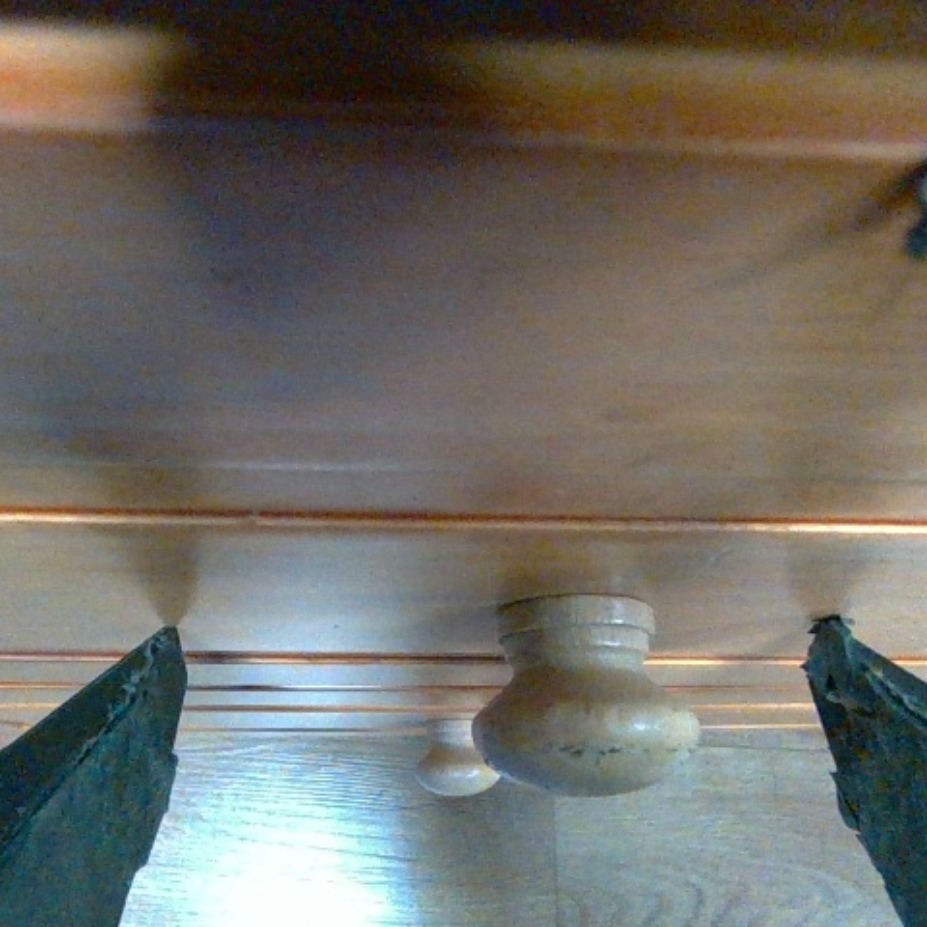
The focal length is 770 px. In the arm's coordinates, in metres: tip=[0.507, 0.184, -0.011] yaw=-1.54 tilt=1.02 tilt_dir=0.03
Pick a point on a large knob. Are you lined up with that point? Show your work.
Large knob: pixel (584, 698)
Where the gripper would land if it went straight down: (480, 645)
Offset right in the picture ≈ 0.009 m
Offset up in the picture ≈ -0.010 m
Picture right, in the arm's axes = (cos(yaw), sin(yaw)) = (cos(-1.54), sin(-1.54)) = (0.031, -1.000)
Picture up, in the arm's axes = (-sin(yaw), cos(yaw)) = (1.000, 0.031)
Move = offset right × picture right + offset up × picture up = 0.009 × (0.031, -1.000) + (-0.010) × (1.000, 0.031) = (-0.010, -0.009) m
Target = tip + move = (0.507, 0.184) + (-0.010, -0.009) = (0.497, 0.175) m
Length of the move = √((-0.010)² + (-0.009)²) = 0.013 m
Lined up (within 0.02 m)? 0.013 < 0.02, so yes
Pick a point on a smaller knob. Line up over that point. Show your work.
Smaller knob: pixel (456, 771)
Where the gripper would land if it went straight down: (480, 645)
Offset right in the picture ≈ 0.005 m (measured in the arm's xy plane; from this camera angle, the point appears left of the landing spot)
Offset up in the picture ≈ 0.002 m
Picture right, in the arm's axes = (cos(yaw), sin(yaw)) = (cos(-1.54), sin(-1.54)) = (0.031, -1.000)
Picture up, in the arm's axes = (-sin(yaw), cos(yaw)) = (1.000, 0.031)
Move = offset right × picture right + offset up × picture up = 0.005 × (0.031, -1.000) + 0.002 × (1.000, 0.031) = (0.002, -0.005) m
Target = tip + move = (0.507, 0.184) + (0.002, -0.005) = (0.509, 0.179) m
Length of the move = √(0.002² + (-0.005)²) = 0.005 m
Lined up to begin with (within 0.02 m)? 0.005 < 0.02, so yes
